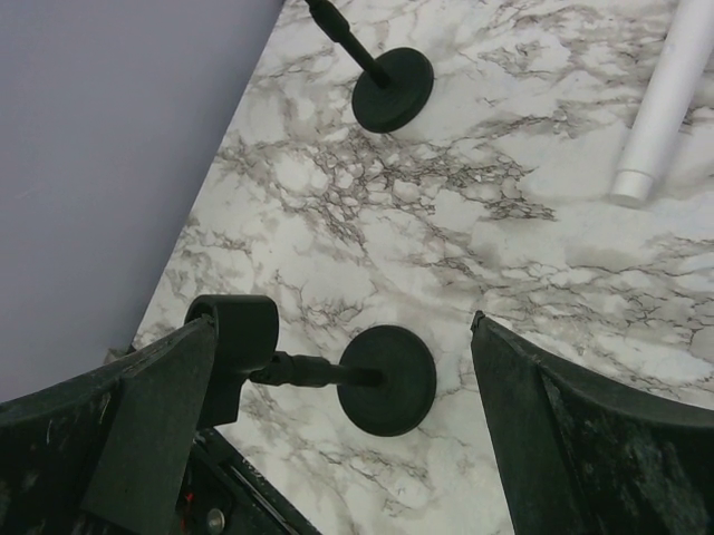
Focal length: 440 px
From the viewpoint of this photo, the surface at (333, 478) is forty-five centimetres away.
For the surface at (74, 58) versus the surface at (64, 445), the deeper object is the surface at (74, 58).
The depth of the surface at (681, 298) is thirty-three centimetres.
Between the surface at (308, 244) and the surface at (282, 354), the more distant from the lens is the surface at (308, 244).
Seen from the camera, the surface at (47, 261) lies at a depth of sixty-three centimetres.
